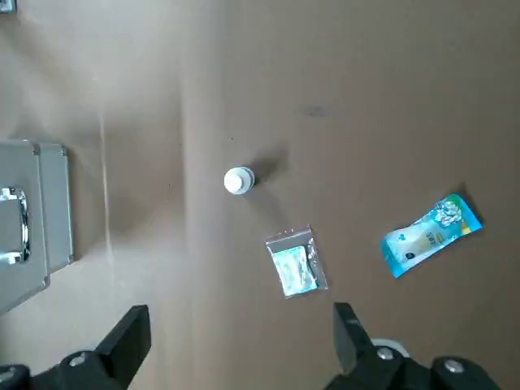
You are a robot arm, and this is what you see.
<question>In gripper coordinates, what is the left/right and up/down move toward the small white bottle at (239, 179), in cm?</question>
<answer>Go 2.8 cm left and 4.1 cm up.</answer>
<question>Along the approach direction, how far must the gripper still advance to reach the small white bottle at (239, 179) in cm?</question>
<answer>The small white bottle at (239, 179): 35.4 cm.</answer>
